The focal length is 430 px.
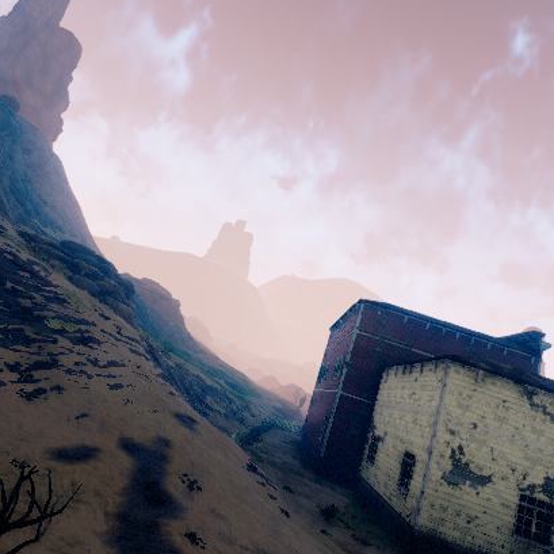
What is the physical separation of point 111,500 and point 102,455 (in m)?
2.05

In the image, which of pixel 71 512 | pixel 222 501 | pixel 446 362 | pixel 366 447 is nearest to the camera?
pixel 71 512

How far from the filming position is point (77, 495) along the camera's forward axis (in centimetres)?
1022

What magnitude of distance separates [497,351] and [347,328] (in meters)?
10.1

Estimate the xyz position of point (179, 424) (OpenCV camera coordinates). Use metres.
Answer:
(-3.61, 5.46, 16.49)

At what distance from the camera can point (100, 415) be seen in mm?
14402

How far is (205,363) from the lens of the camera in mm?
62405

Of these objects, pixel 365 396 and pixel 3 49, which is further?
pixel 3 49

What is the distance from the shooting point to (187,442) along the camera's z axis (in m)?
15.5

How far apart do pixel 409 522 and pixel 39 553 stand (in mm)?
12837

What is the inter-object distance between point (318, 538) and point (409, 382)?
906 cm

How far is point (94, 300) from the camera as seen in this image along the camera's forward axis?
81.5ft

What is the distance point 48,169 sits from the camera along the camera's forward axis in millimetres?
69585

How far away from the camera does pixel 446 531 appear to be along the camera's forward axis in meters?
15.6

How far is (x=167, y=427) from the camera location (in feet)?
51.4

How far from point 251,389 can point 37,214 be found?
1471 inches

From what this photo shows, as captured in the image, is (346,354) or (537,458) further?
(346,354)

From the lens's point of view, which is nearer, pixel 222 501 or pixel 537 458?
pixel 222 501

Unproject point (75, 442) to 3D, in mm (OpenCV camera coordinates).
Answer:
(-5607, 4575, 12396)

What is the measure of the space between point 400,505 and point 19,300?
58.6ft

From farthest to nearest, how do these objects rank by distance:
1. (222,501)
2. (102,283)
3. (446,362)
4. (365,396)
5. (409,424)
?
(102,283), (365,396), (409,424), (446,362), (222,501)

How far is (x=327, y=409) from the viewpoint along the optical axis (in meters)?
30.2

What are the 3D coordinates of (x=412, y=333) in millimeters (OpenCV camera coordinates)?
(8949, 3700, 28722)
